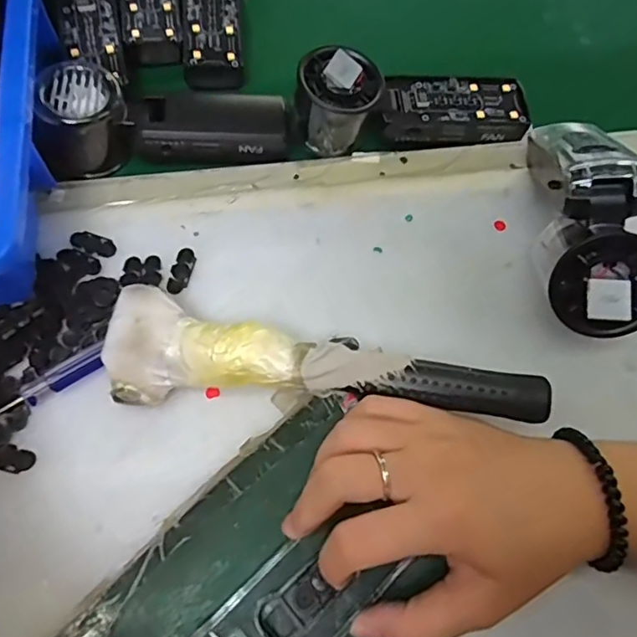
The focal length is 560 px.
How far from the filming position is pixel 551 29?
83.5cm

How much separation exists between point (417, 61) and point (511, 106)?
0.674m

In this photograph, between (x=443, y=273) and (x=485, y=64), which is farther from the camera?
(x=485, y=64)

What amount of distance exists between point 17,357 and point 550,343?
1.002 ft

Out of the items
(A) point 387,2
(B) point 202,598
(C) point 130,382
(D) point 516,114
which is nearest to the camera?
(B) point 202,598

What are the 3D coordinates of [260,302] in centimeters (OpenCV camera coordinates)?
(-3.4, -1.0, 33.2)

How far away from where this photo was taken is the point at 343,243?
1.152 ft

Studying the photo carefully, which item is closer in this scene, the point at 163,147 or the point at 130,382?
the point at 130,382

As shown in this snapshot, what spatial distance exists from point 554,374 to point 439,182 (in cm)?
14.4

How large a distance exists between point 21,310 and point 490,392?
262 mm

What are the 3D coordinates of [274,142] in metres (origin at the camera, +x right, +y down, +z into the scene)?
(-0.030, -0.120, 0.370)

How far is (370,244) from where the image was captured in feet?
1.155

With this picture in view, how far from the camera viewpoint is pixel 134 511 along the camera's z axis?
11.46 inches

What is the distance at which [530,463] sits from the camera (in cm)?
25.5

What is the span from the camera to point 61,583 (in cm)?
27.6

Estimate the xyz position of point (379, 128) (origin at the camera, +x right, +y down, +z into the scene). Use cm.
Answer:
(4.3, -13.3, 37.9)

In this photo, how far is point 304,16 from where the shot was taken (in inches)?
39.58

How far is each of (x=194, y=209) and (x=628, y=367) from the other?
0.919 feet

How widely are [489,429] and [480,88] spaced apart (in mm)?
250

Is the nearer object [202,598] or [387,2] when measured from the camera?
[202,598]

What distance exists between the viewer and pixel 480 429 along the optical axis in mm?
265

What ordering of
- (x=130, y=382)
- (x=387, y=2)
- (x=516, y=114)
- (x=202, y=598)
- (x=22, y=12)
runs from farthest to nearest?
(x=387, y=2) > (x=516, y=114) > (x=22, y=12) > (x=130, y=382) > (x=202, y=598)

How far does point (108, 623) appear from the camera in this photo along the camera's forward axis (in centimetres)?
25.2
